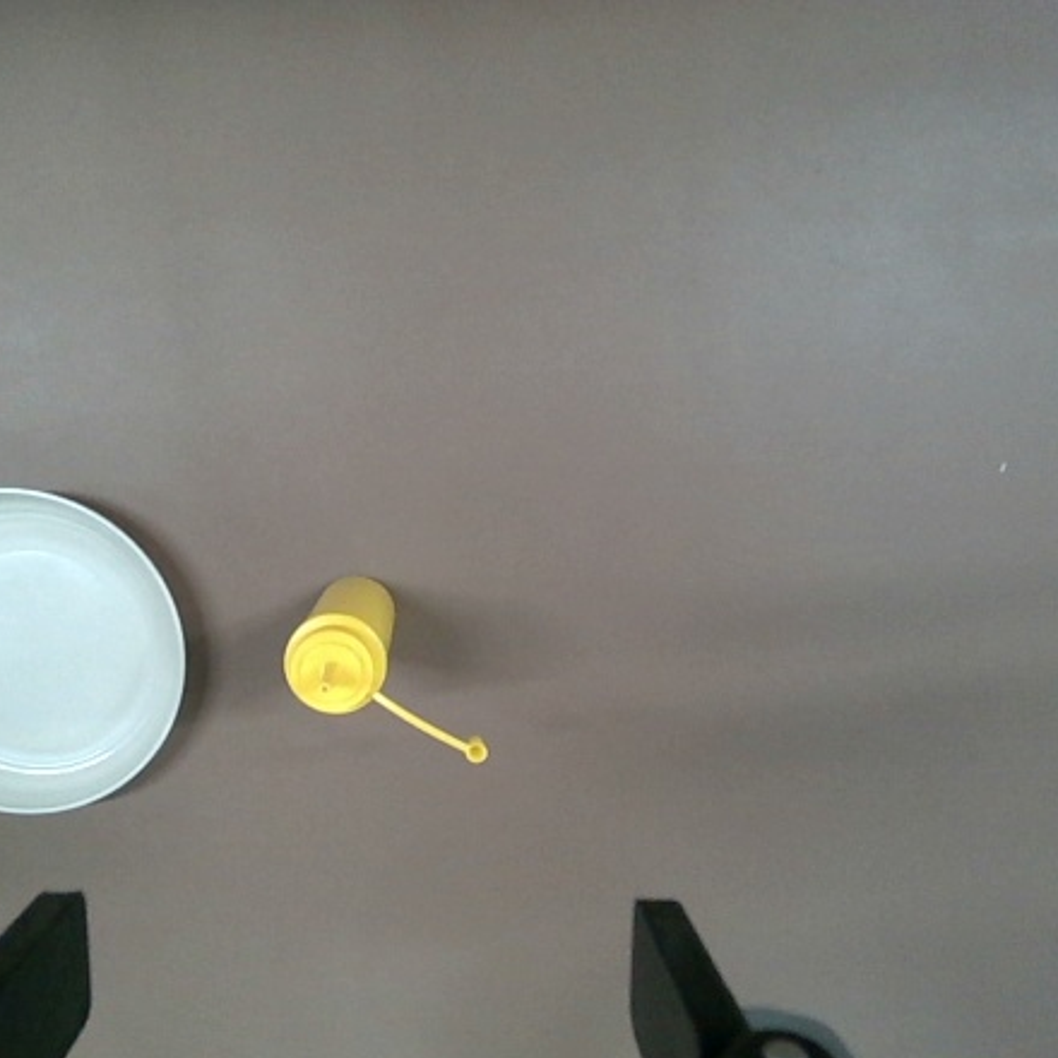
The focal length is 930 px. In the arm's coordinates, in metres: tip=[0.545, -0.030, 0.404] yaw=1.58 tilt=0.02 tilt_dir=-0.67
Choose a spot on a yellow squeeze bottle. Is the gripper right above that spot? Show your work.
Yellow squeeze bottle: pixel (340, 648)
Going straight down, the gripper lands at: (411, 593)
Gap right in the image ≈ -0.029 m
Gap up in the image ≈ -0.004 m
Image right, in the arm's axes = (cos(yaw), sin(yaw)) = (cos(1.58), sin(1.58)) = (-0.009, 1.000)
Image up, in the arm's axes = (-sin(yaw), cos(yaw)) = (-1.000, -0.009)
Move = gap right * image right + gap up * image up = -0.029 * (-0.009, 1.000) + (-0.004) * (-1.000, -0.009) = (0.004, -0.029) m
Goal = tip + move = (0.545, -0.030) + (0.004, -0.029) = (0.549, -0.059) m
Distance to move = sqrt(0.004^2 + (-0.029)^2) = 0.029 m
Lined up (within 0.02 m)? 0.029 >= 0.02, so no
